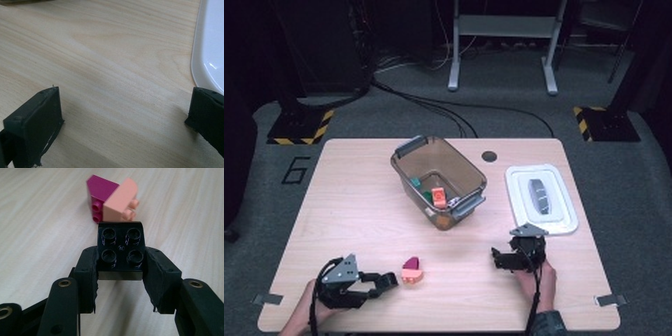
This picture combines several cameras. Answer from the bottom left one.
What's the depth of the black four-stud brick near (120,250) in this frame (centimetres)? 10.2 centimetres
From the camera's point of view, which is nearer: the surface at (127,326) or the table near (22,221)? The surface at (127,326)
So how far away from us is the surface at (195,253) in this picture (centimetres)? 15.5 centimetres
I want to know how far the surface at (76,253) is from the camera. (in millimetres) 147 millimetres
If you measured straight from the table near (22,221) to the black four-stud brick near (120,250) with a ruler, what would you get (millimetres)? 123 millimetres
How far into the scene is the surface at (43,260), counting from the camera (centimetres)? 14.1 centimetres
